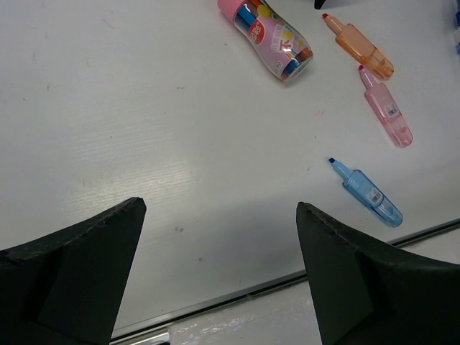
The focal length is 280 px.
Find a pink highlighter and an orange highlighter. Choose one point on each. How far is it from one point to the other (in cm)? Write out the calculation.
Pink highlighter: pixel (377, 95), depth ≈ 34.3 cm
Orange highlighter: pixel (350, 39), depth ≈ 34.4 cm
Offset in the image plane ≈ 7.7 cm
Depth offset = 34.4 − 34.3 = 0.1 cm
Straight-line distance = √(offset in the image plane² + depth offset²) = √(7.7² + 0.1²) = 7.7 cm
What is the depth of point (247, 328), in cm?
30.8
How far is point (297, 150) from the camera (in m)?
0.334
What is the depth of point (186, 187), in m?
0.315
